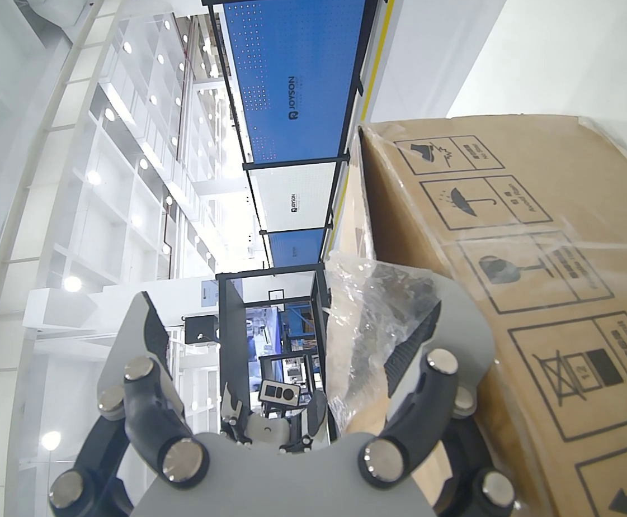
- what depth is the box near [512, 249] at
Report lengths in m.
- 0.104 m
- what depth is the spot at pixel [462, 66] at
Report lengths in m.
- 1.095 m
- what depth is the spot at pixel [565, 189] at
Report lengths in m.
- 0.126 m
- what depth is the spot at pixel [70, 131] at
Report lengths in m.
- 3.119 m
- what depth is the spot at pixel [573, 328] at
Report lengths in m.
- 0.086 m
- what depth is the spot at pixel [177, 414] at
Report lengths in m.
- 0.069 m
